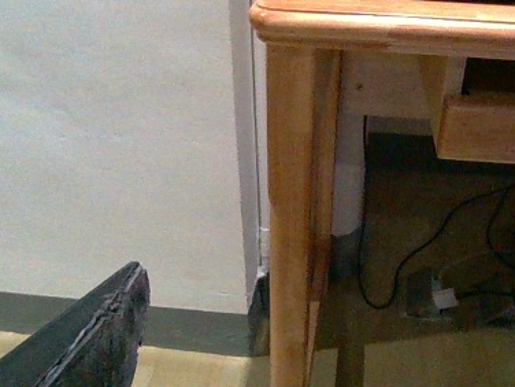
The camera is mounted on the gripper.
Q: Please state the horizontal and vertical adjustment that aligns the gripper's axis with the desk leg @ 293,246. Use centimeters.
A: Left by 2.8cm / down by 23.4cm
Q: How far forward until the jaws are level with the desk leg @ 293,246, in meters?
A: 0.315m
